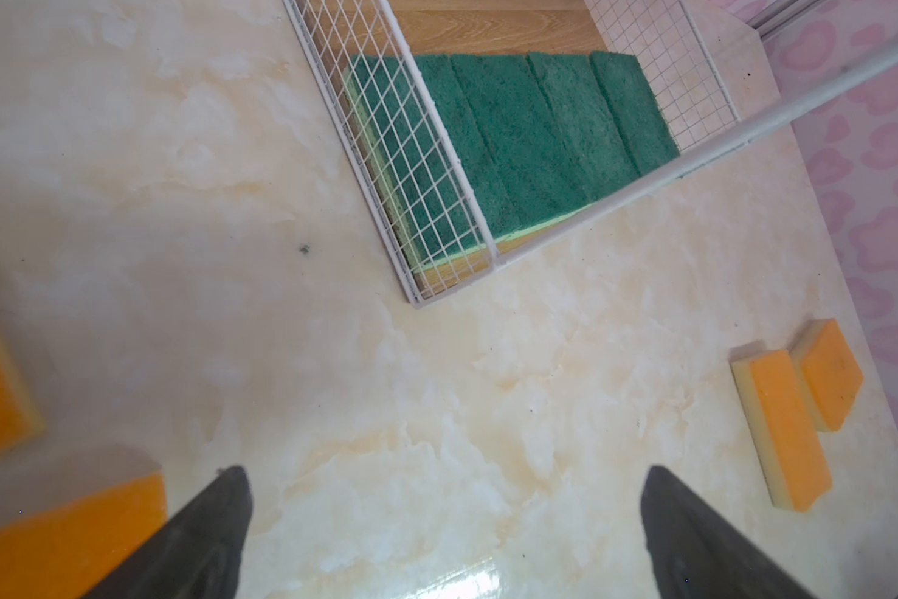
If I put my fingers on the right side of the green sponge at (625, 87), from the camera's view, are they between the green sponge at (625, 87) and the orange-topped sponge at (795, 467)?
yes

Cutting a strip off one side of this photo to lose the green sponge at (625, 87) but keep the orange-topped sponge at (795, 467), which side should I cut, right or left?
left

